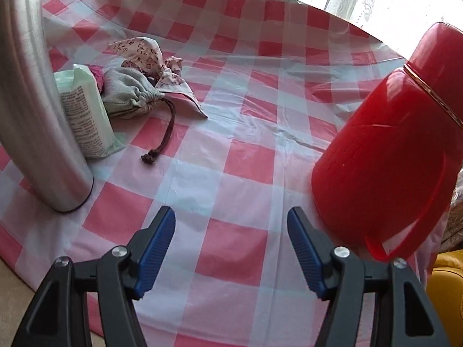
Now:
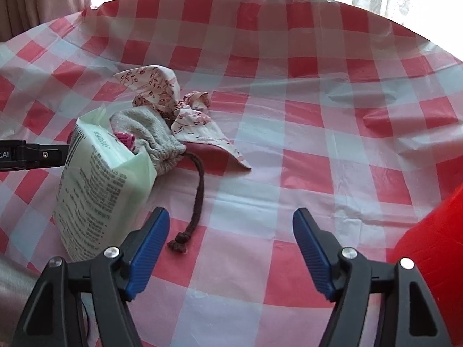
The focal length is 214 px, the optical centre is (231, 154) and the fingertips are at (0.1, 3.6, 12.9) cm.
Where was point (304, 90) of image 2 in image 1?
[268, 64]
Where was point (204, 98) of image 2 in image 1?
[180, 63]
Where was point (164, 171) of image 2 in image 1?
[147, 109]
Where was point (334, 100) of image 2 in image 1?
[289, 74]
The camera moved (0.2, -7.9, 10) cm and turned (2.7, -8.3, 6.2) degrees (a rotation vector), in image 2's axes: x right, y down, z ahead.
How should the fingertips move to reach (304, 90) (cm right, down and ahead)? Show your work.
In image 1: (268, 64)
Lens distortion: too large to triangulate
Estimated depth ≈ 31.7 cm
Right of the camera ≈ 11.7 cm
Down from the camera ≈ -10.3 cm
Offset = (right, down, depth) - fingertips = (11.7, -10.3, 31.7) - (0.1, 3.6, 12.9) = (11.6, -13.9, 18.8) cm
Between the fingers? no
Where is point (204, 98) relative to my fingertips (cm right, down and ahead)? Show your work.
In image 1: (180, 63)
Lens distortion: too large to triangulate
Estimated depth ≈ 26.7 cm
Right of the camera ≈ -3.4 cm
Down from the camera ≈ -7.2 cm
Offset = (right, down, depth) - fingertips = (-3.4, -7.2, 26.7) - (0.1, 3.6, 12.9) = (-3.5, -10.8, 13.8) cm
Between the fingers? no
